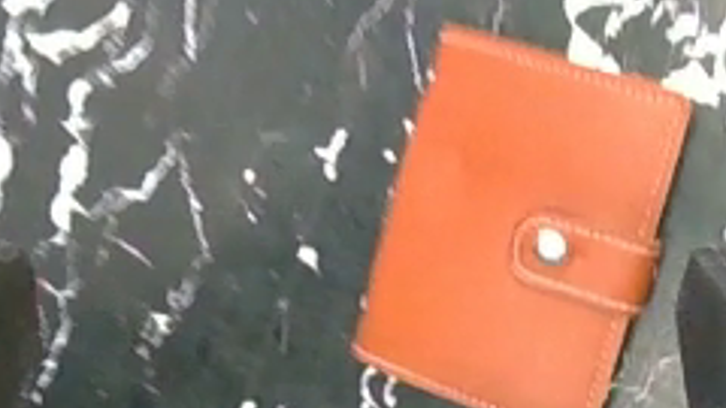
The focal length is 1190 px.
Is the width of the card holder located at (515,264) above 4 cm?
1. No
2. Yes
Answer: 2.
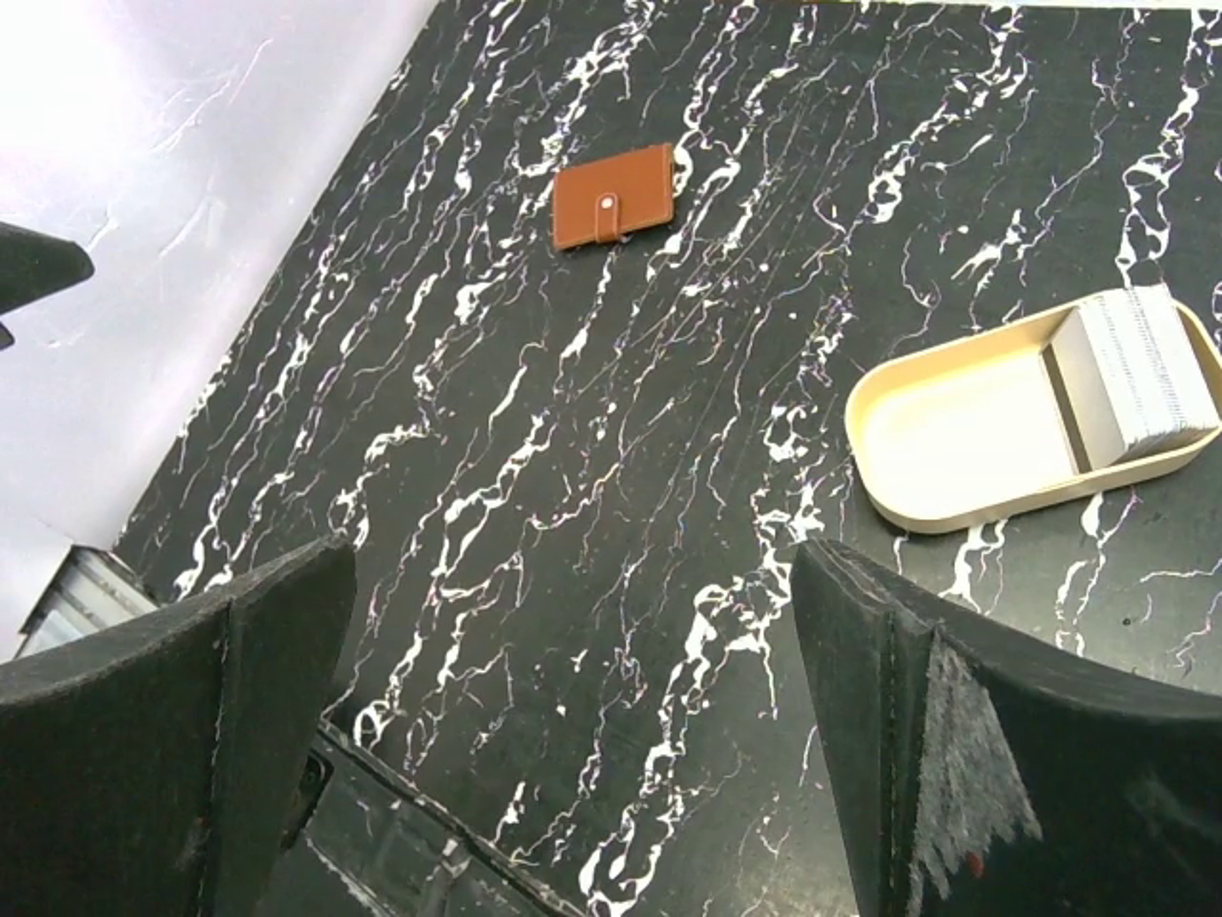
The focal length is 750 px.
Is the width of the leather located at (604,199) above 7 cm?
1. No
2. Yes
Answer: 2.
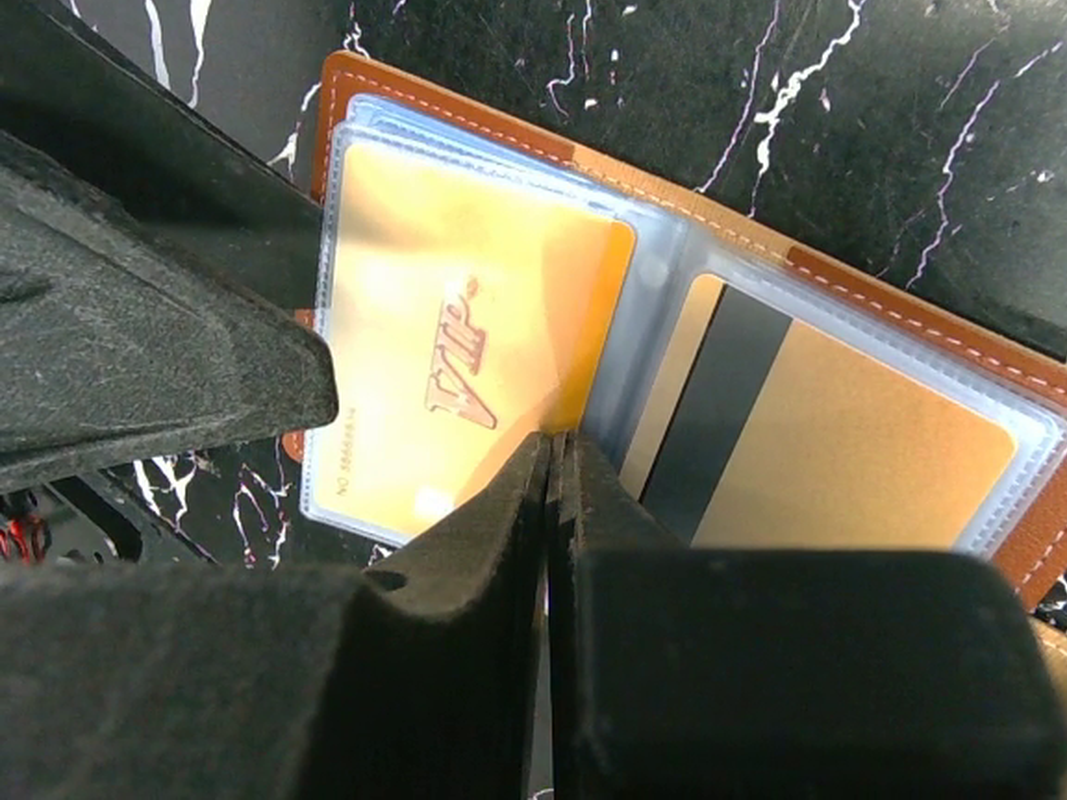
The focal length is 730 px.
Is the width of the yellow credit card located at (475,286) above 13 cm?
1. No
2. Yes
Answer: 1.
